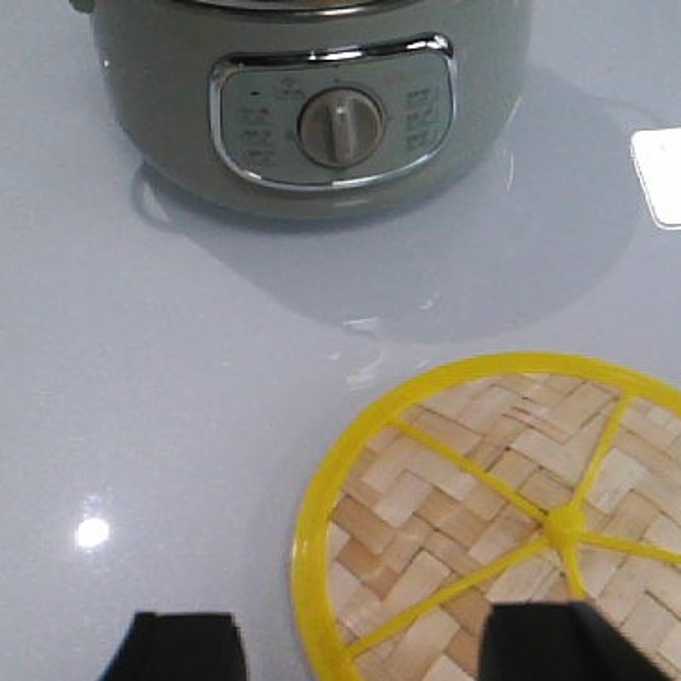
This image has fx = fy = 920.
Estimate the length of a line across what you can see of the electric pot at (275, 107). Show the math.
True size ≈ 21.6 cm
Edge pixels: (116, 109), (512, 109)
Size in pixels = 512 - 116 = 396 px
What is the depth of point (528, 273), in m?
0.508
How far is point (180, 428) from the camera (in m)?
0.455
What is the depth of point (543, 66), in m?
0.611
